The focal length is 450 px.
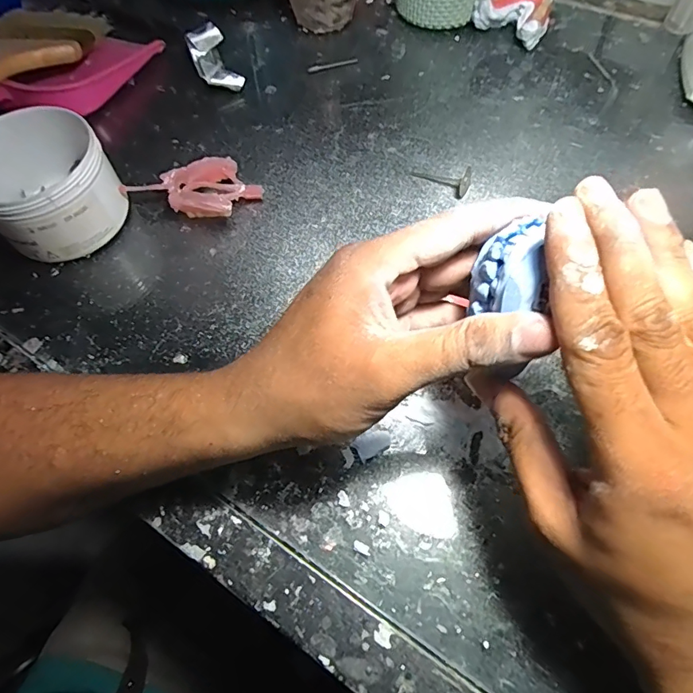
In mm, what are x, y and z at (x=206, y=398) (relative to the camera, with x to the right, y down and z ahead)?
(-61, 23, 196)

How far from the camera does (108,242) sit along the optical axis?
0.330 meters

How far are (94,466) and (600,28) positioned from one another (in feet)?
1.822

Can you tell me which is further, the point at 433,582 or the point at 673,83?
the point at 673,83

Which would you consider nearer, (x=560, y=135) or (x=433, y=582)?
(x=433, y=582)

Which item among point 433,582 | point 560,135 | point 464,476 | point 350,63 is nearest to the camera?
point 433,582

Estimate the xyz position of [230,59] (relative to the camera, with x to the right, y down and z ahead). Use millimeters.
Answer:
(-112, -274, 434)

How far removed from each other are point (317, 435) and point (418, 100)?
1.107 ft

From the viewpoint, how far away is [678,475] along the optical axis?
0.460 feet

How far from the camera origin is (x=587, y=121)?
1.263ft

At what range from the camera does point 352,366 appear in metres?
0.174

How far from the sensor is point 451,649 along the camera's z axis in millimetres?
216

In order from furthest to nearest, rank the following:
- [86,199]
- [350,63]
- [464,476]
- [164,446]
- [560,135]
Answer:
[350,63] → [560,135] → [86,199] → [464,476] → [164,446]

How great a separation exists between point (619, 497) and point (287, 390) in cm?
12.0

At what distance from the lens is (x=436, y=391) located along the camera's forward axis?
10.82 inches

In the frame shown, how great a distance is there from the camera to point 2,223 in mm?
289

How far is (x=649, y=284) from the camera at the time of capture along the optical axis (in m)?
0.153

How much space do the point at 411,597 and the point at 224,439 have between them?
0.124 m

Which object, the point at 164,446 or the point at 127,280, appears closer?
the point at 164,446

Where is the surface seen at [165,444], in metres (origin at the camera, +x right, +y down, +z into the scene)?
(-0.080, 0.043, 0.197)

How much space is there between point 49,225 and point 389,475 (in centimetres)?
26.8

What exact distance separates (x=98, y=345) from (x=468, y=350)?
24.3 cm

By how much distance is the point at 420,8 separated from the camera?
1.422 feet
